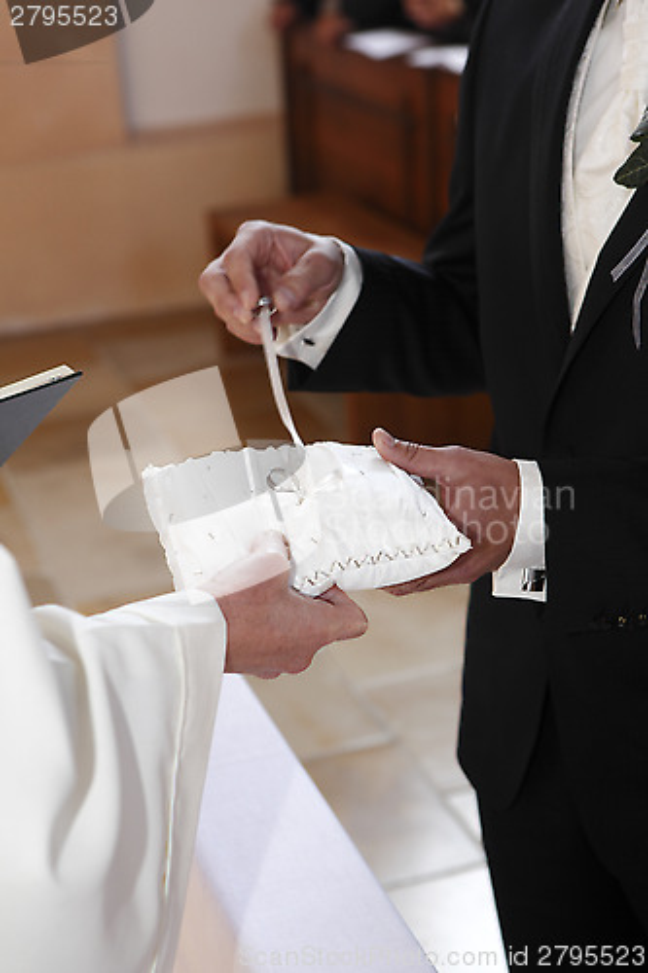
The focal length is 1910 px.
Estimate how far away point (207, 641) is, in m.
1.167
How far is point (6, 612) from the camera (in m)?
1.102
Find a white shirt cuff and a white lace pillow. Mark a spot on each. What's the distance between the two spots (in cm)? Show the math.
White shirt cuff: at (526, 541), depth ~ 131.1 cm
White lace pillow: at (308, 508), depth ~ 121.2 cm
Difference in the image plane ~ 15.1 cm
Depth difference = 131.1 - 121.2 = 9.9 cm
Total distance = sqrt(difference in the image plane**2 + depth difference**2) = sqrt(15.1**2 + 9.9**2) = 18.1 cm
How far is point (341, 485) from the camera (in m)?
1.213
